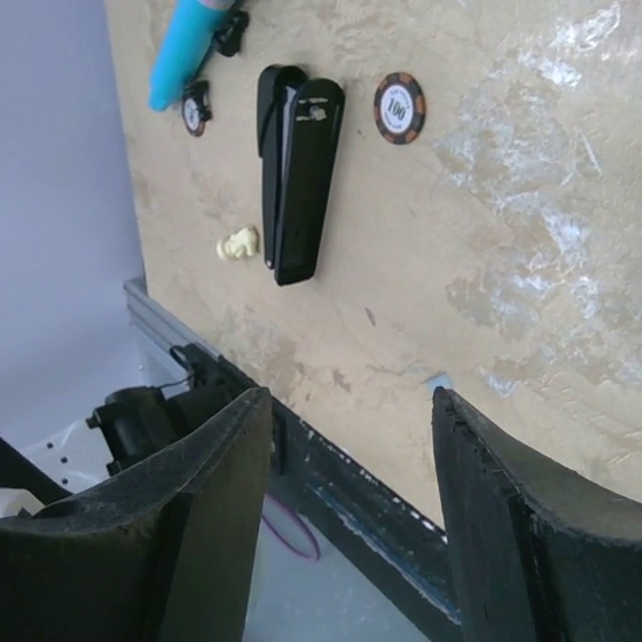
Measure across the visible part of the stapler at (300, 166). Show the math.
Actual span: about 15.0 cm
Edge pixels: (300, 68), (300, 281)
Apparent span = 281 - 68 = 213 px
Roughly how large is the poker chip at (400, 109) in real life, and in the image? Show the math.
Actual span: about 3.9 cm
Edge pixels: (400, 72), (400, 143)
Apparent span = 143 - 72 = 71 px
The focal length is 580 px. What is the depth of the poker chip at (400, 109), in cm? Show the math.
Depth = focal length * actual span / apparent span = 580 * 3.9 / 71 = 31.9 cm
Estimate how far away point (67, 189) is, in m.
0.717
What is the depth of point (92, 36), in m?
0.668
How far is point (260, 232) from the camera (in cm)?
50.1
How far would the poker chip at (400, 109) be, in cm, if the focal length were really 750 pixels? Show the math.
Depth = focal length * actual span / apparent span = 750 * 3.9 / 71 = 41.2 cm
